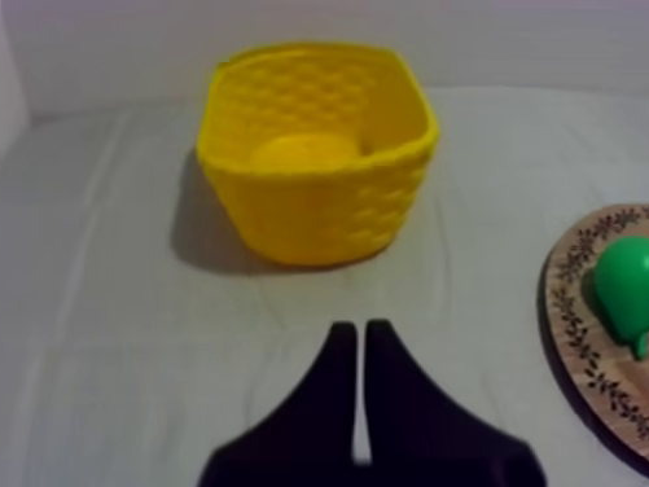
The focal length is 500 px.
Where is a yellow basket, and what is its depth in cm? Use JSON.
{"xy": [319, 131], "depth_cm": 56.7}
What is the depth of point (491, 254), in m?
0.448
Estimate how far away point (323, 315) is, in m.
0.393
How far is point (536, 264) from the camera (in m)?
0.438
